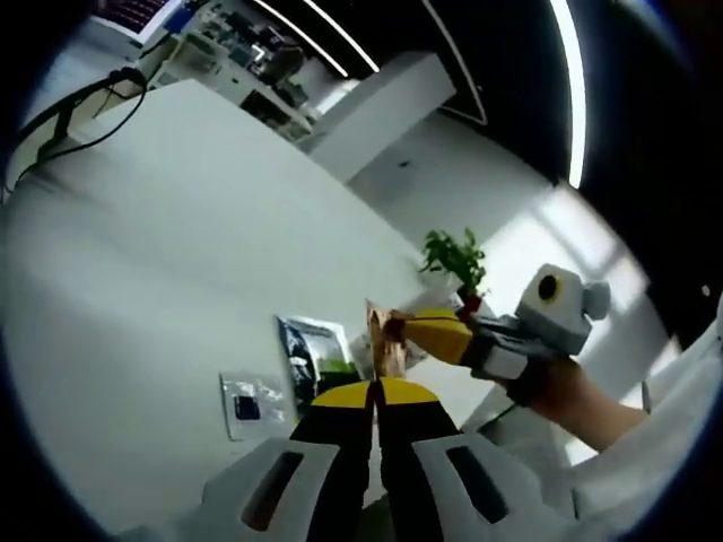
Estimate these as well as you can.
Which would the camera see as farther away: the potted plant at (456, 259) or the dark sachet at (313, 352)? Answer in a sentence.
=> The potted plant is further.
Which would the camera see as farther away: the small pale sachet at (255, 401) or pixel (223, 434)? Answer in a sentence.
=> The small pale sachet at (255, 401) is further.
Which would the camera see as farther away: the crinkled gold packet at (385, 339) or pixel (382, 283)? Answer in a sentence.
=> Pixel (382, 283) is further.
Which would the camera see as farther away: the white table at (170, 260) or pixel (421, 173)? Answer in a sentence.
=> Pixel (421, 173) is further.
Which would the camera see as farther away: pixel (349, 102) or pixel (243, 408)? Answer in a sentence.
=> Pixel (349, 102) is further.
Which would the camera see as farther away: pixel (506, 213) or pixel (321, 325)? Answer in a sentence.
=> Pixel (506, 213) is further.
